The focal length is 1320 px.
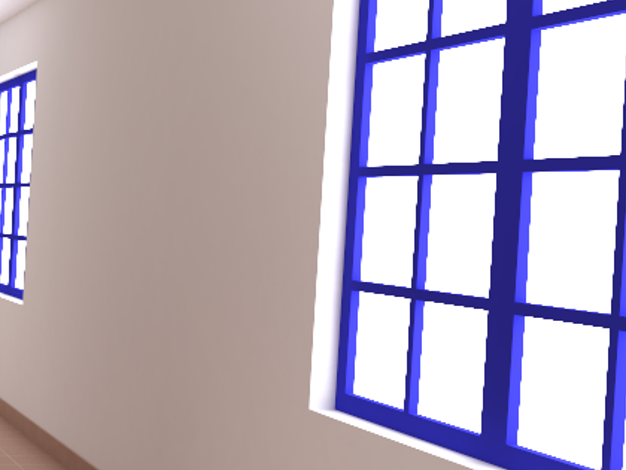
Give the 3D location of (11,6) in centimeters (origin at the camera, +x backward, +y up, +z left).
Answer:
(-789, 139, 183)

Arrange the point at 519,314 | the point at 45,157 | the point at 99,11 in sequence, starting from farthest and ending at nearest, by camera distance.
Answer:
the point at 45,157
the point at 99,11
the point at 519,314

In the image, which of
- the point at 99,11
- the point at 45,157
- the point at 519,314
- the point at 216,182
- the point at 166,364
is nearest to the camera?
the point at 519,314

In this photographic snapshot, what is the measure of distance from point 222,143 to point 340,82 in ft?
2.86

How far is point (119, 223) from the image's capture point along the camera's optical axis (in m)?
5.88

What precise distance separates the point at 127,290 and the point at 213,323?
108cm

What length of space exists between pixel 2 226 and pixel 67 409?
103 inches

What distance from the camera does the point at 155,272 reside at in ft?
17.6

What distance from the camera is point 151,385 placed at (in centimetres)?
535

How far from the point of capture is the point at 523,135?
10.5 feet

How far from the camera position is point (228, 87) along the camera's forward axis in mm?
4738

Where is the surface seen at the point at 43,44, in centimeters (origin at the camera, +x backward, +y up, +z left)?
(-746, 110, 154)

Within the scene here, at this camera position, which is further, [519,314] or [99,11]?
[99,11]

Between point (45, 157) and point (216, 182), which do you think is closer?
point (216, 182)

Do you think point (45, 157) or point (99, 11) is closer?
point (99, 11)

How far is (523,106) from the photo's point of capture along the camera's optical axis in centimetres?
321

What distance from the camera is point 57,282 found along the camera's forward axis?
22.5 feet

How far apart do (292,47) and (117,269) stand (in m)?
1.98

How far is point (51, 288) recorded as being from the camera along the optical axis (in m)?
6.98

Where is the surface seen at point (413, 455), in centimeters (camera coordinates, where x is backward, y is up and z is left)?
(-341, -56, -25)

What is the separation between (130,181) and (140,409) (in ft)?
3.33

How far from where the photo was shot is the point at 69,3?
22.8 feet

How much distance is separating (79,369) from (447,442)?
129 inches
